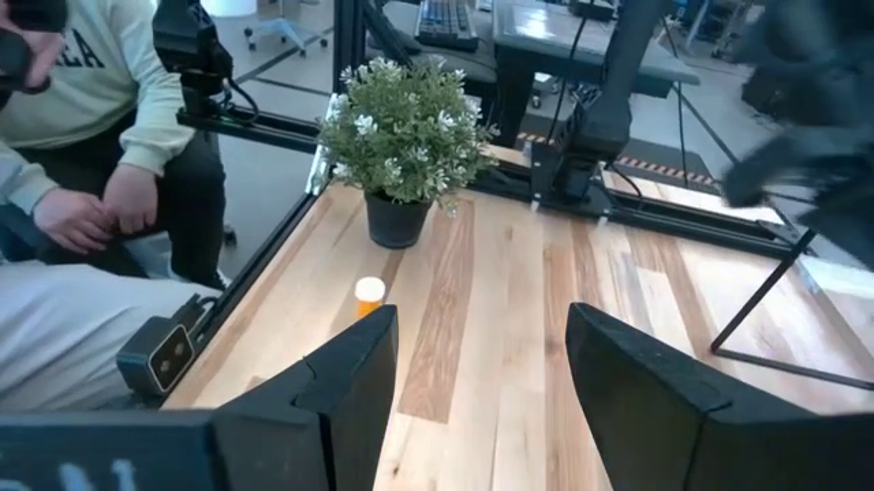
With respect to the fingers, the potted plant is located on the left.
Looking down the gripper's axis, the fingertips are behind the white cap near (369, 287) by 282 mm.
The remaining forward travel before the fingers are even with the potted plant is 366 mm.
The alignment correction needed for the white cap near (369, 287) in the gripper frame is 79 mm to the left and 124 mm down.
